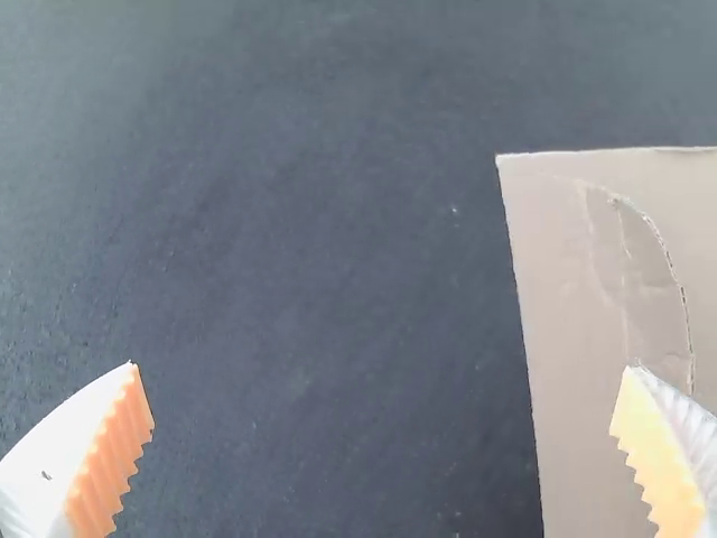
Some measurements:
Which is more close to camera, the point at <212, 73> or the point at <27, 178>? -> The point at <27, 178>, I think.
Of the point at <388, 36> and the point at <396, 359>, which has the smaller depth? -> Should be the point at <396, 359>.
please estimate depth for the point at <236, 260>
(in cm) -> Approximately 33.3 cm.
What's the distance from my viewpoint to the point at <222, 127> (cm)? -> Somewhere near 38.7 cm.
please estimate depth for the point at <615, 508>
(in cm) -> 18.0 cm from the camera.
